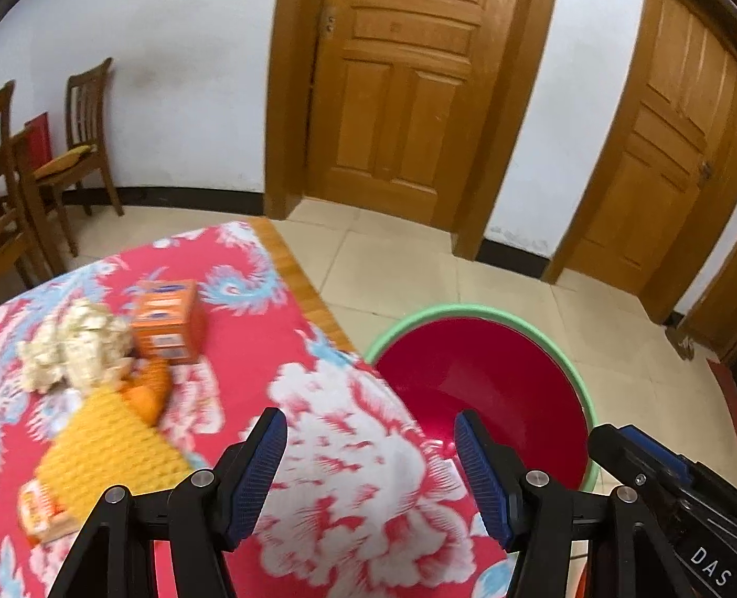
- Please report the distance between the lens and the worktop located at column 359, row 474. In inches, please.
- 7.0 inches
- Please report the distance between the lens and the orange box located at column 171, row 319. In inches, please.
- 7.5 inches
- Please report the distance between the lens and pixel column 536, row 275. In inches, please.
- 54.8 inches
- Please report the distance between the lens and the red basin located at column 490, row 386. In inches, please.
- 14.9 inches
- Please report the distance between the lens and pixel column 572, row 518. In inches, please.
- 2.0 inches
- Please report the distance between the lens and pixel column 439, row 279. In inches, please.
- 50.2 inches
